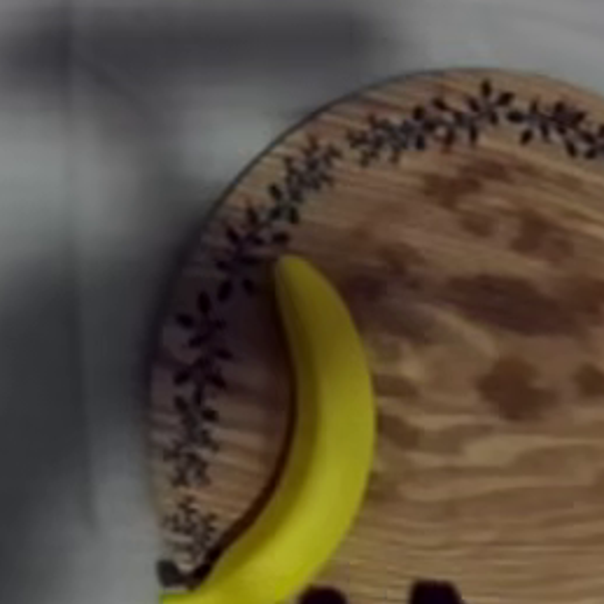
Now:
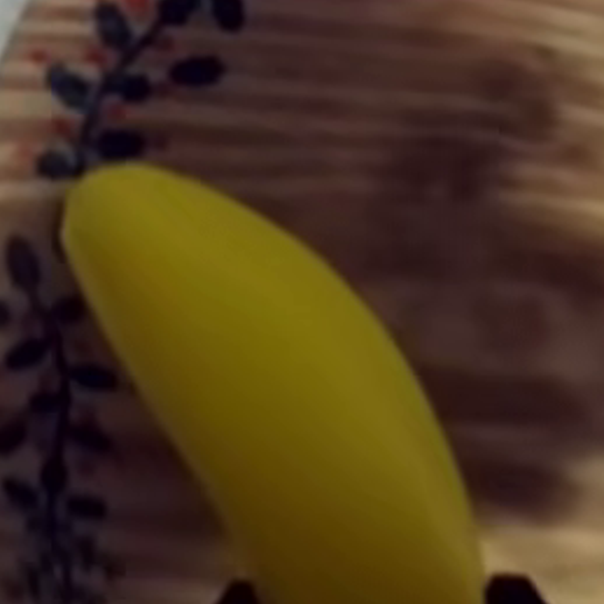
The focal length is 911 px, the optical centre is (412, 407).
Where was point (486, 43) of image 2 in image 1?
[382, 240]
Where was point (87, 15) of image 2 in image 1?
[242, 212]
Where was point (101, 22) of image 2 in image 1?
[247, 215]
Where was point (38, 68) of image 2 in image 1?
[221, 229]
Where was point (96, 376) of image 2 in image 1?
[226, 355]
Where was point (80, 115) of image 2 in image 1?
[235, 249]
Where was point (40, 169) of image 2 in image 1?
[217, 267]
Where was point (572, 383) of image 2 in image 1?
[413, 381]
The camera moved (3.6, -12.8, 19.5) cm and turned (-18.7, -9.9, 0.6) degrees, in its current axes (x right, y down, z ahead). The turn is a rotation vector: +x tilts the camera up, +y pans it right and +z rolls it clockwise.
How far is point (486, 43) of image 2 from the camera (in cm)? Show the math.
Match in image 1: (382, 240)
Lens distortion: too large to triangulate
Estimated depth ≈ 12.9 cm
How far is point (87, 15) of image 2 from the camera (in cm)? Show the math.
Match in image 1: (242, 212)
Lens distortion: too large to triangulate
Estimated depth ≈ 11.4 cm
